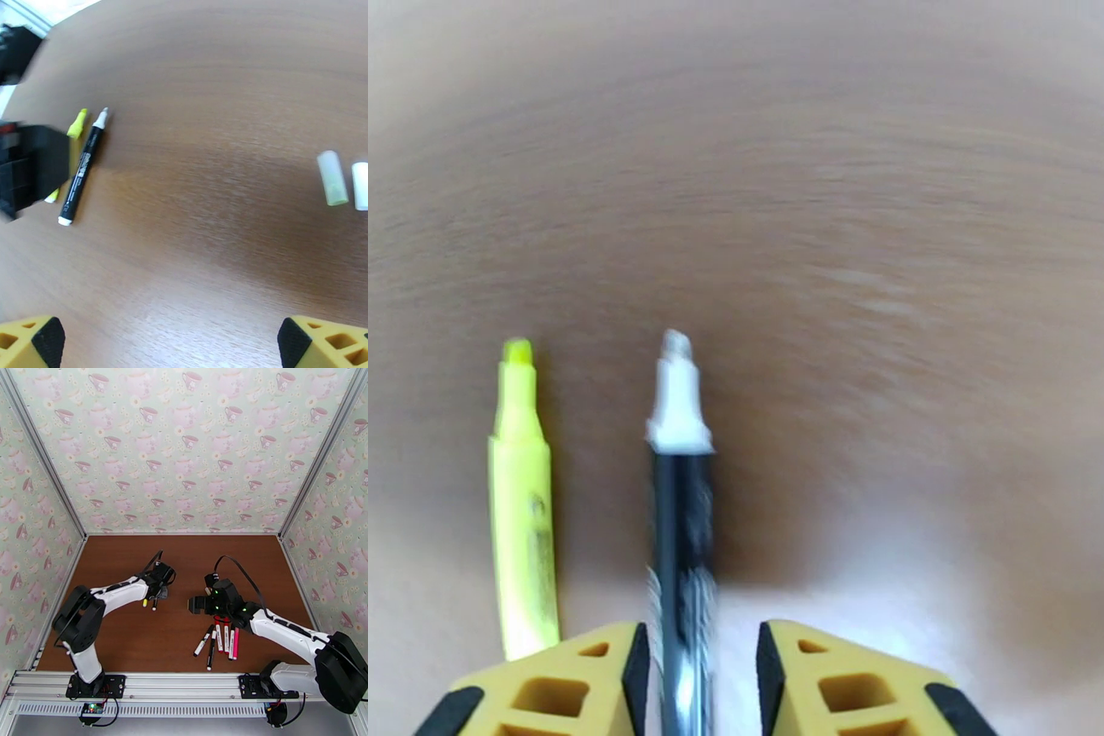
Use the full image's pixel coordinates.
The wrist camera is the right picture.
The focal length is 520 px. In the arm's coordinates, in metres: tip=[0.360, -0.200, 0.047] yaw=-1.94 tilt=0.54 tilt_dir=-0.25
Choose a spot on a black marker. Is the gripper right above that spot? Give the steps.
Black marker: pixel (680, 508)
Where the gripper would land: (726, 577)
Offset right in the image ~ -0.010 m
Offset up in the image ~ 0.021 m
Image right, in the arm's axes = (cos(yaw), sin(yaw)) = (cos(-1.94), sin(-1.94)) = (-0.361, -0.933)
Image up, in the arm's axes = (-sin(yaw), cos(yaw)) = (0.933, -0.361)
Move = offset right * image right + offset up * image up = -0.010 * (-0.361, -0.933) + 0.021 * (0.933, -0.361) = (0.023, 0.002) m
Target = tip + move = (0.360, -0.200) + (0.023, 0.002) = (0.383, -0.198) m
Distance to move = sqrt(0.023**2 + 0.002**2) = 0.023 m
Lined up (within 0.02 m)? 0.023 >= 0.02, so no
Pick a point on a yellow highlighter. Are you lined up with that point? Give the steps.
Yellow highlighter: pixel (521, 508)
Where the gripper would land: (726, 577)
Offset right in the image ~ -0.049 m
Offset up in the image ~ 0.020 m
Image right, in the arm's axes = (cos(yaw), sin(yaw)) = (cos(-1.94), sin(-1.94)) = (-0.361, -0.933)
Image up, in the arm's axes = (-sin(yaw), cos(yaw)) = (0.933, -0.361)
Move = offset right * image right + offset up * image up = -0.049 * (-0.361, -0.933) + 0.020 * (0.933, -0.361) = (0.036, 0.038) m
Target = tip + move = (0.360, -0.200) + (0.036, 0.038) = (0.396, -0.162) m
Distance to move = sqrt(0.036**2 + 0.038**2) = 0.052 m
Lined up (within 0.02 m)? 0.052 >= 0.02, so no
